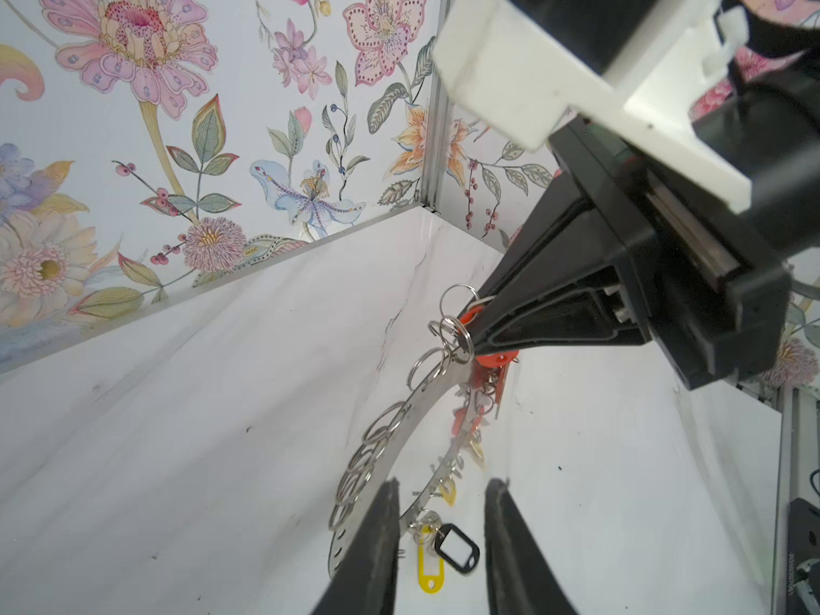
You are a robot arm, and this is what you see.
Comparing the yellow-tagged key at column 430, row 568 and the red-tagged key at column 495, row 357, the object at the greater distance from the gripper's fingertips is the yellow-tagged key.
With respect to the fingertips, the black clip at column 457, row 545 shows up on the right side of the frame.
In terms of distance from the viewer, the red-tagged key at column 495, row 357 is, compared with the black clip at column 457, row 545, closer.
Looking at the image, the black clip at column 457, row 545 is positioned relative to the red-tagged key at column 495, row 357 in this vertical direction: down.
